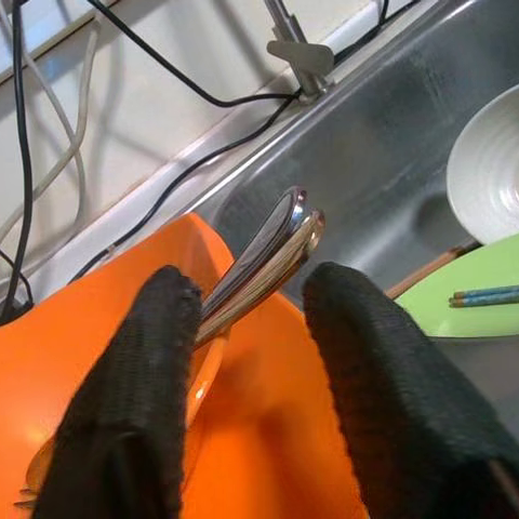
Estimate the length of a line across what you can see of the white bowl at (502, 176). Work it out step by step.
Actual size ≈ 12.9 cm
Opposite edges: (502, 93), (502, 237)
Size in pixels = 237 − 93 = 144 px
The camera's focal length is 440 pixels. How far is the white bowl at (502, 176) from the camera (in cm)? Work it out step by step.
Depth = focal length × actual size / size in pixels = 440 × 12.9 / 144 = 39.4 cm
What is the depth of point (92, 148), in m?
0.475
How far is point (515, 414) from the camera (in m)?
0.125
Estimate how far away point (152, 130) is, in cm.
49.6
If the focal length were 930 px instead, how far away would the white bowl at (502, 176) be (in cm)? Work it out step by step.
Depth = focal length × actual size / size in pixels = 930 × 12.9 / 144 = 83.3 cm
